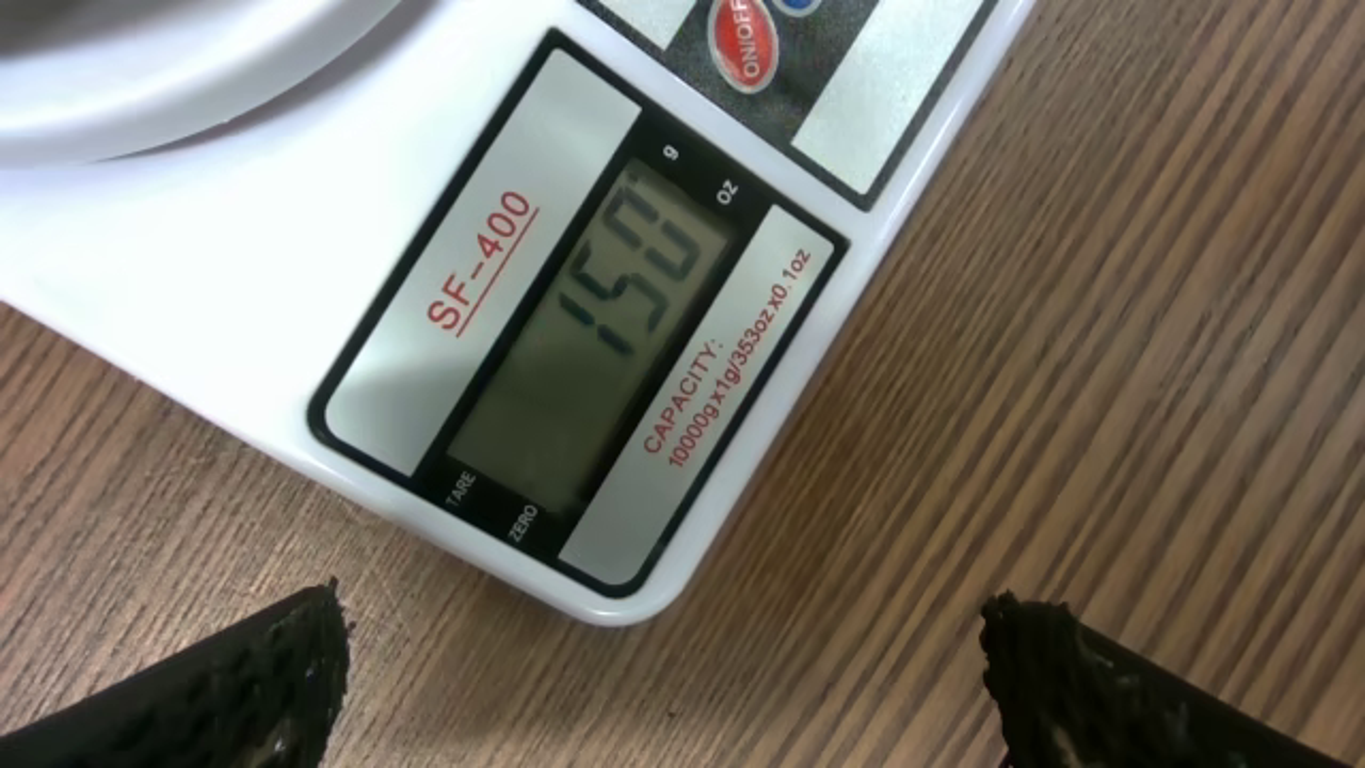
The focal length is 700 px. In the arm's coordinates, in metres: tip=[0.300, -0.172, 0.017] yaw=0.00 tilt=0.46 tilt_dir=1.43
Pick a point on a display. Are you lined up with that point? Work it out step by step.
Display: pixel (542, 425)
Spot straight below the gripper: (673, 600)
Error right in the image ≈ -0.020 m
Error up in the image ≈ 0.028 m
Image right, in the arm's axes = (cos(yaw), sin(yaw)) = (cos(0.00), sin(0.00)) = (1.000, 0.000)
Image up, in the arm's axes = (-sin(yaw), cos(yaw)) = (0.000, 1.000)
Move = error right × image right + error up × image up = -0.020 × (1.000, 0.000) + 0.028 × (0.000, 1.000) = (-0.020, 0.028) m
Goal = tip + move = (0.300, -0.172) + (-0.020, 0.028) = (0.280, -0.144) m
Length of the move = √((-0.020)² + 0.028²) = 0.034 m
Lined up (within 0.02 m)? 0.034 ≥ 0.02, so no
